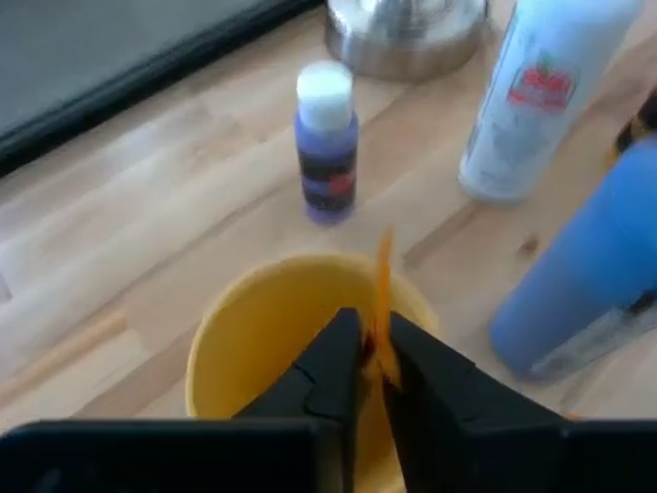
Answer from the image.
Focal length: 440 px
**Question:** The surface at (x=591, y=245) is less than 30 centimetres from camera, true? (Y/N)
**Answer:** Y

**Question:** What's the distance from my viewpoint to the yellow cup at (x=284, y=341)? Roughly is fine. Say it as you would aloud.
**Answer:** seventeen centimetres

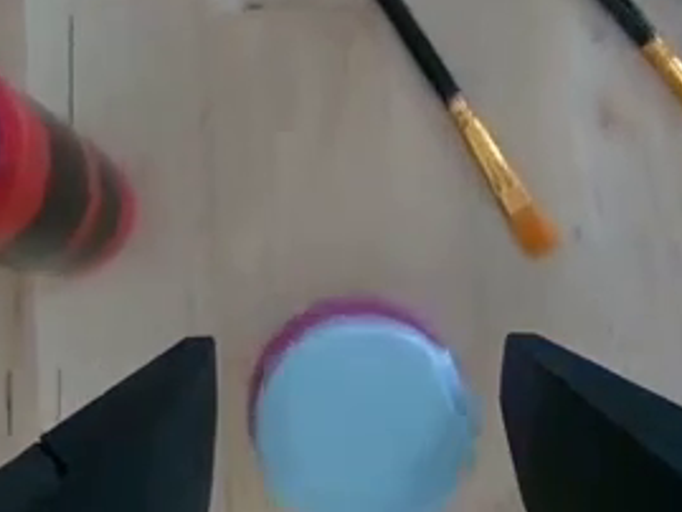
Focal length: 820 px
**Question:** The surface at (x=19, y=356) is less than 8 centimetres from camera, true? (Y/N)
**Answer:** N

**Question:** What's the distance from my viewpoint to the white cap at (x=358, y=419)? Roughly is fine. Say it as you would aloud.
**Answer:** ten centimetres

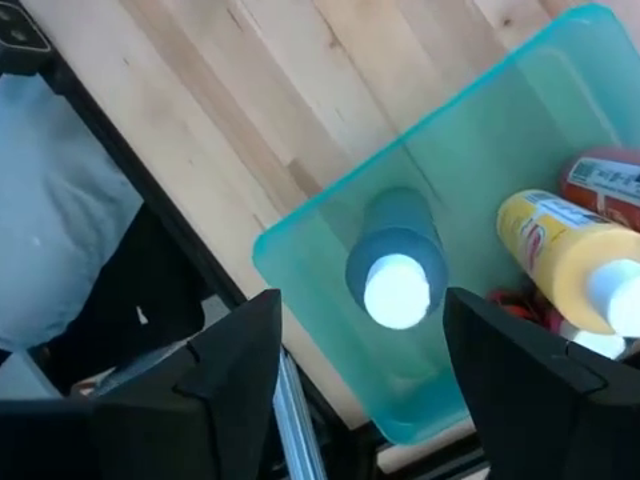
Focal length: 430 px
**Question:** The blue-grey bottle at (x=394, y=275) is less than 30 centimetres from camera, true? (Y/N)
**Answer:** Y

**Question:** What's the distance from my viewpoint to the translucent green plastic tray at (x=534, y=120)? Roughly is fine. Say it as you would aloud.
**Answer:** thirty centimetres

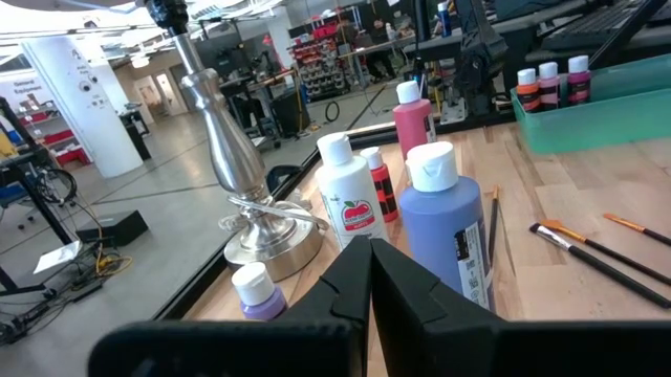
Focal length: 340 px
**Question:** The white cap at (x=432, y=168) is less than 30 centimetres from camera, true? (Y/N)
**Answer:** Y

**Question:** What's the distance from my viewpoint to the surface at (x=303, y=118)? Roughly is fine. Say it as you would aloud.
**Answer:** three hundred eighty-two centimetres

